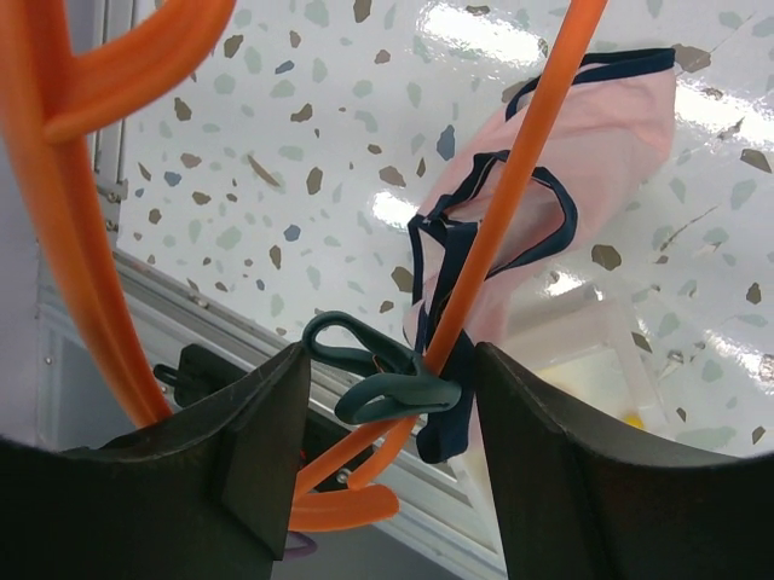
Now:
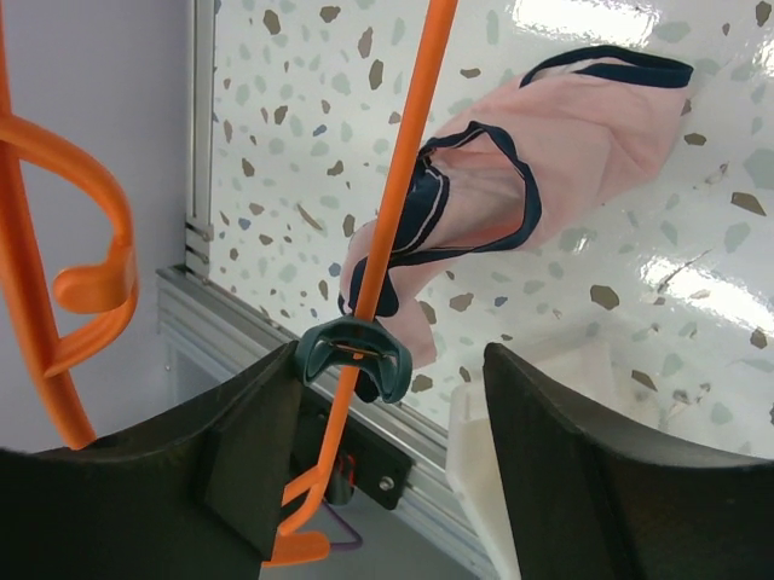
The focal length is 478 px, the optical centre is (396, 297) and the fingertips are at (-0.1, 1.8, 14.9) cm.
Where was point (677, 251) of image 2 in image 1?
[684, 209]
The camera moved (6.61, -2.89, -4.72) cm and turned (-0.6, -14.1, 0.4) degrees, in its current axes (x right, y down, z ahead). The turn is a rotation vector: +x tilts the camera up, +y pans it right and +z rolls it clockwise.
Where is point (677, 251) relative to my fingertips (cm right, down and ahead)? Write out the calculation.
Same point in image 1: (684, 209)
Lens distortion: small
Corrected for the turn = (684, 209) rotated by (0.6, 14.1, -0.4) degrees = (877, 181)
Shift in x = 877 - 677 = 200 px
Pixels from centre = 877 - 396 = 481 px
Depth = (focal length * move right - pixels from centre * move ahead) / shift = (478 * 6.61 - 481 * (-4.72)) / 200 = (3159.58 - (-2270.32)) / 200 = 5429.9 / 200 = 27.1 cm
Right of the camera ~ 16.2 cm
Down from the camera ~ -2.6 cm
From the fingertips = (right, down, depth) - fingertips = (16.2, -2.6, 27.1) - (-0.1, 1.8, 14.9) = (16.3, -4.4, 12.2) cm
Between the fingers? no
